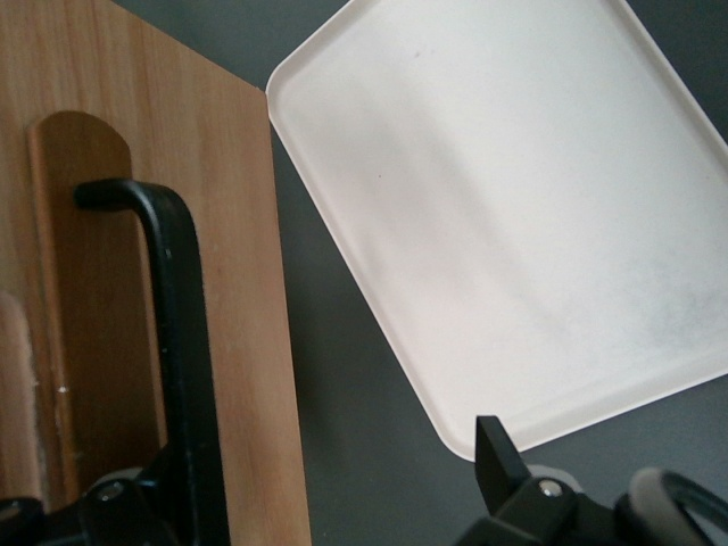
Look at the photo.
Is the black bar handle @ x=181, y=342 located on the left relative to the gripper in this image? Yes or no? Yes
